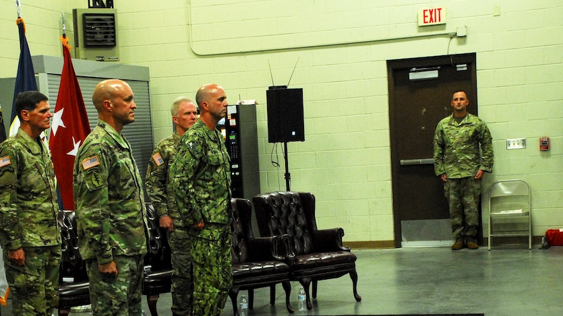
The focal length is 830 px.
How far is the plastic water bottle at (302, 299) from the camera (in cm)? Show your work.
Edge pixels: (300, 287), (302, 312)
True size ≈ 20.6 cm
Size in the image = √((302 - 300)² + (312 - 287)²) = 25 px
Depth = focal length × true size / size in the image = 830 × 20.6 / 25 = 683.9 cm
